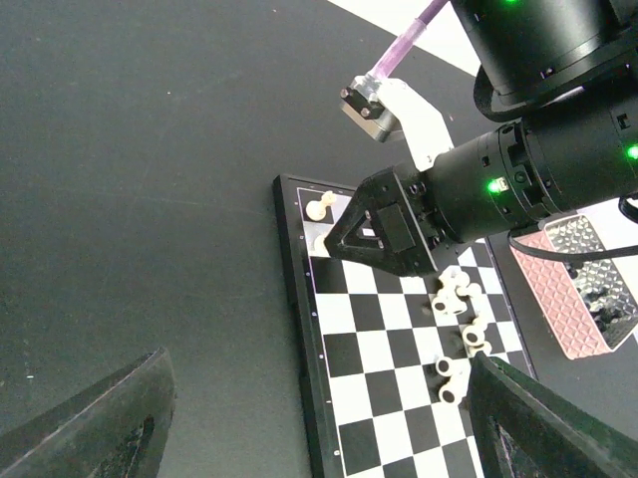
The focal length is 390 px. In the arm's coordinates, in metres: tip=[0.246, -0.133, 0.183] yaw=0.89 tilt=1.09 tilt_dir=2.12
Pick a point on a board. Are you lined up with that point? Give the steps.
Board: at (373, 338)
Going straight down, the gripper lands at: (157, 430)
Offset right in the picture ≈ 0.147 m
Offset up in the picture ≈ 0.076 m
Picture right, in the arm's axes = (cos(yaw), sin(yaw)) = (cos(0.89), sin(0.89)) = (0.629, 0.777)
Picture up, in the arm's axes = (-sin(yaw), cos(yaw)) = (-0.777, 0.629)
Move = offset right × picture right + offset up × picture up = 0.147 × (0.629, 0.777) + 0.076 × (-0.777, 0.629) = (0.033, 0.162) m
Goal = tip + move = (0.246, -0.133) + (0.033, 0.162) = (0.279, 0.029) m
Distance to move = √(0.033² + 0.162²) = 0.165 m
Lined up (within 0.02 m)? 0.165 ≥ 0.02, so no
